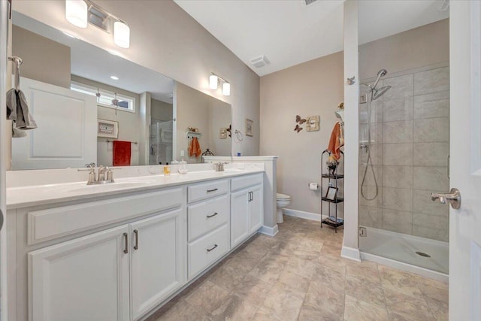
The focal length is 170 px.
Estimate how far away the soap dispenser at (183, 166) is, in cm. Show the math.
Endpoints: (183, 158), (181, 174)
Actual size: about 17.7 cm
Apparent size = sqrt((183 - 181)^2 + (174 - 158)^2) = 16 px
Depth = focal length * actual size / apparent size = 170 * 17.7 / 16 = 188.1 cm
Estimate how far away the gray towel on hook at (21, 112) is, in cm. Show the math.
Endpoints: (9, 90), (25, 130)
Actual size: about 22.8 cm
Apparent size = sqrt((25 - 9)^2 + (130 - 90)^2) = 43 px
Depth = focal length * actual size / apparent size = 170 * 22.8 / 43 = 90.1 cm
